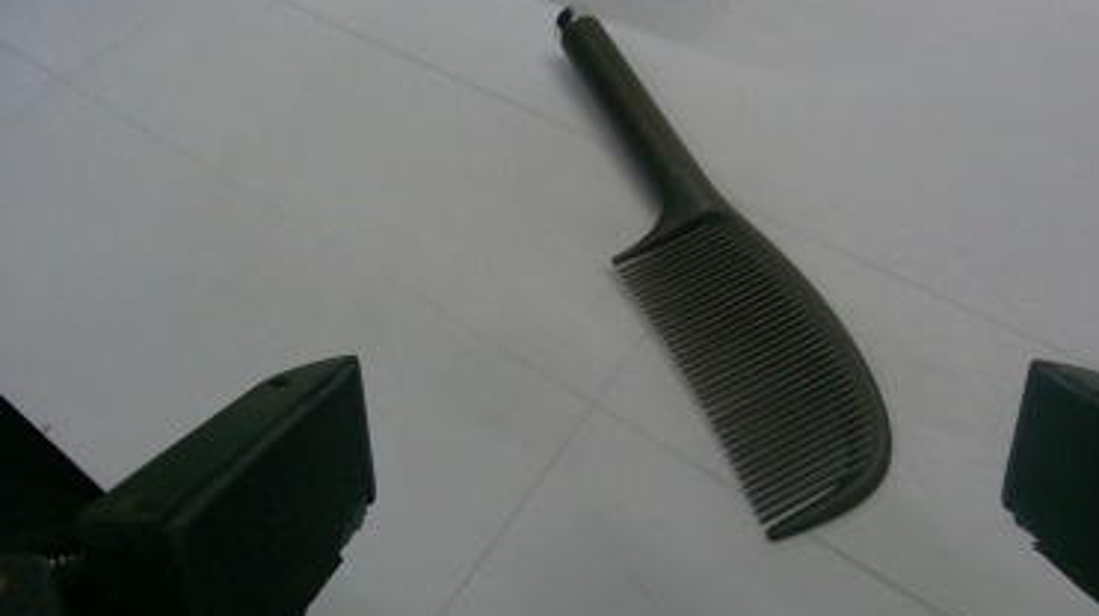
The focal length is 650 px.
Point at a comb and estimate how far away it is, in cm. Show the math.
Position in the image: (768, 362)
Edge pixels: (637, 299), (755, 231)
Span in pixels = √((755 − 637)² + (299 − 231)²) = 136 px
Real span ≈ 4.7 cm
Depth = focal length × real span / span in pixels = 650 × 4.7 / 136 = 22.5 cm
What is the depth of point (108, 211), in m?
0.26
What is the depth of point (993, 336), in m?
0.21
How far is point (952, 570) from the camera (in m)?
0.18
